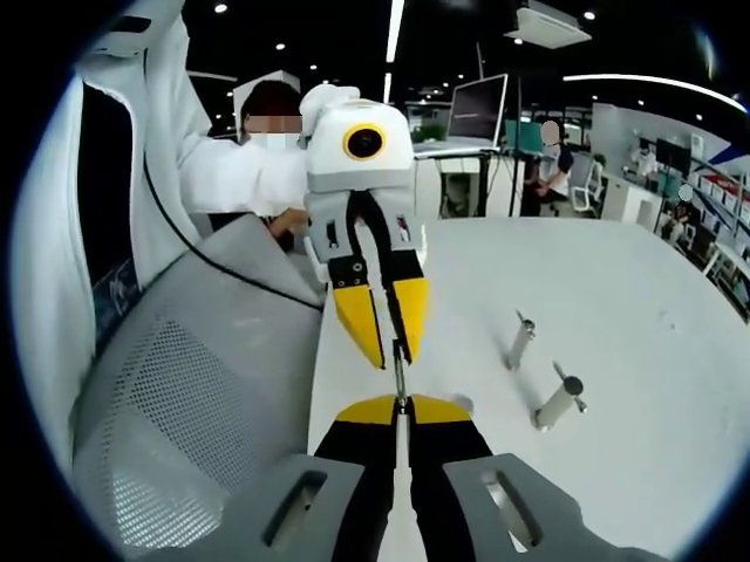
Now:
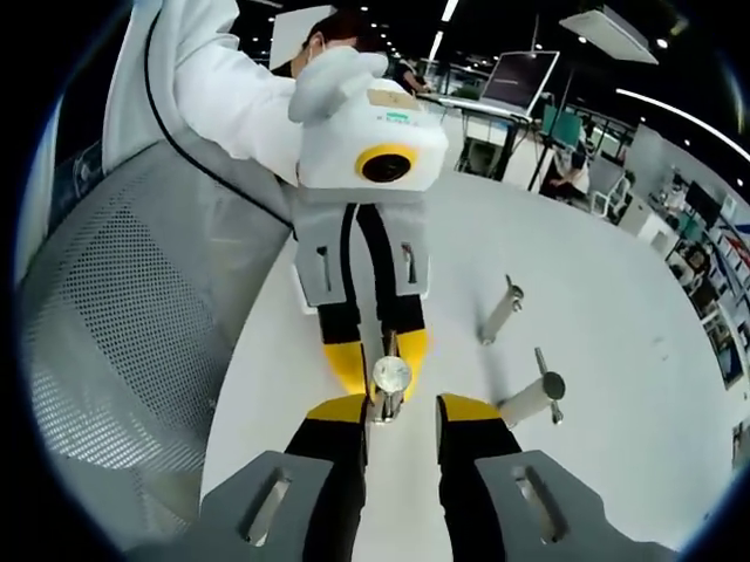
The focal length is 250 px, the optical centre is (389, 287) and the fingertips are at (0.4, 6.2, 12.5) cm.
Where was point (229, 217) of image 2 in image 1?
[267, 314]
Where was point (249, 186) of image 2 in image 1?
[275, 282]
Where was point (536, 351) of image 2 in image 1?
[554, 364]
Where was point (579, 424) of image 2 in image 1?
[605, 416]
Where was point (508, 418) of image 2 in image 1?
[545, 421]
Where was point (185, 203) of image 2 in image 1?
[226, 308]
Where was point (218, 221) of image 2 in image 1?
[259, 320]
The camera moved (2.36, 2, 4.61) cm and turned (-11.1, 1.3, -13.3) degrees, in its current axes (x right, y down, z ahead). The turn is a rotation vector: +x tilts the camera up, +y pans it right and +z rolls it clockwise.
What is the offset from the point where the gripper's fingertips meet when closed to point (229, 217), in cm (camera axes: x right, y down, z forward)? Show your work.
In image 1: (267, 314)
Lens distortion: too large to triangulate
Depth ≈ 22.2 cm
Right of the camera ≈ -17.4 cm
Down from the camera ≈ -7.6 cm
From the fingertips = (right, down, depth) - fingertips = (-17.4, -7.6, 22.2) - (0.4, 6.2, 12.5) = (-17.8, -13.8, 9.7) cm
Between the fingers? no
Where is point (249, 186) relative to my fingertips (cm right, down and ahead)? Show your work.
In image 1: (275, 282)
Lens distortion: too large to triangulate
Depth ≈ 23.6 cm
Right of the camera ≈ -16.1 cm
Down from the camera ≈ -11.5 cm
From the fingertips = (right, down, depth) - fingertips = (-16.1, -11.5, 23.6) - (0.4, 6.2, 12.5) = (-16.5, -17.7, 11.1) cm
Between the fingers? no
